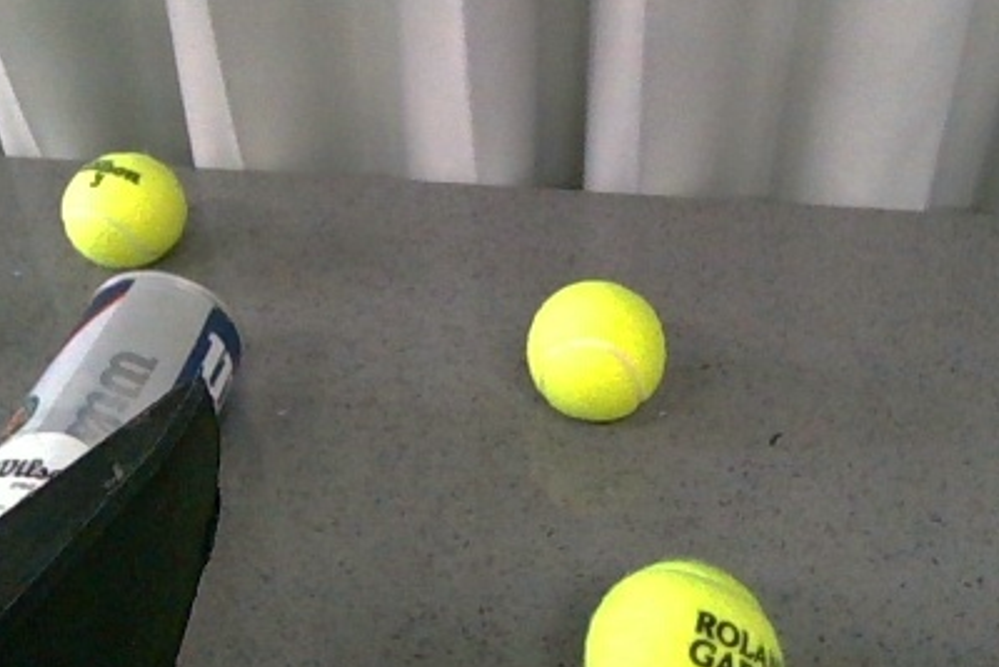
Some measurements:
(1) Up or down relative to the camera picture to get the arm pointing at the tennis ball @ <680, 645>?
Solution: Down
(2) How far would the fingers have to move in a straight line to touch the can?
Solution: 0.388 m
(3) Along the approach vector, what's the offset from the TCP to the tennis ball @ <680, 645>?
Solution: 0.122 m
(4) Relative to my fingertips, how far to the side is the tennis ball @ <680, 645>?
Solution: Right by 0.037 m
